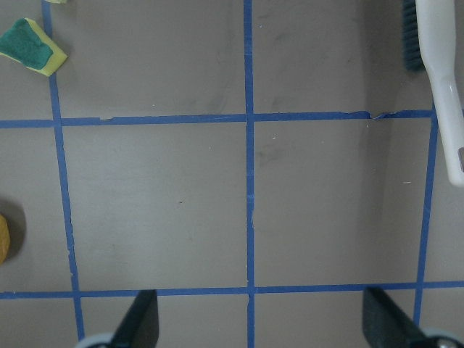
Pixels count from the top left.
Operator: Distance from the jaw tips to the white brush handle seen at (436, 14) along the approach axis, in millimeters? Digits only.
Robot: 215
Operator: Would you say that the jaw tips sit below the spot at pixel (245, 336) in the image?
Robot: no
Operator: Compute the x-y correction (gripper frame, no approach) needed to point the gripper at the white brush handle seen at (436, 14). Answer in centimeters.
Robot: 20.4 right, 21.1 up
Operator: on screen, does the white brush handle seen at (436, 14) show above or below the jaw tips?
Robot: above
